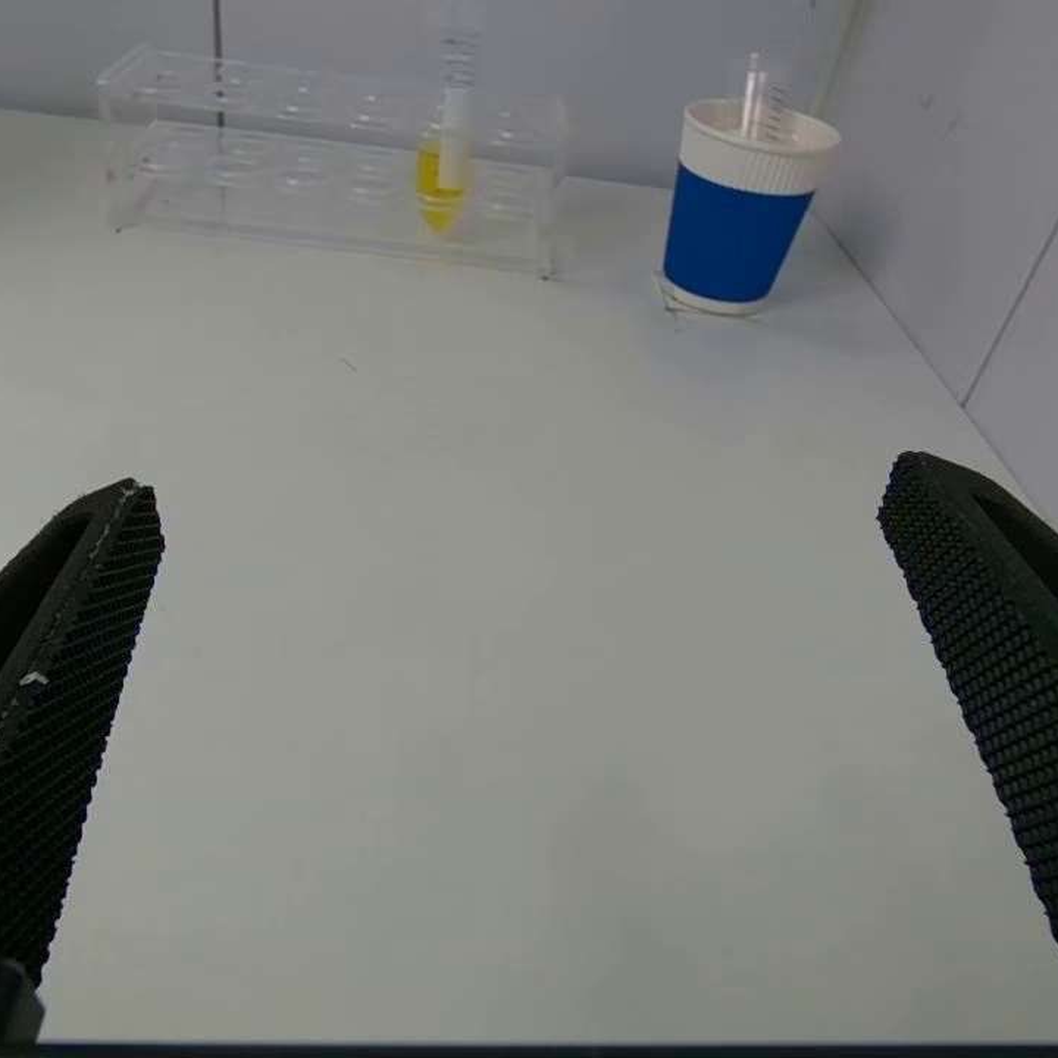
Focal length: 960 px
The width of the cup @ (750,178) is 6.4 centimeters.
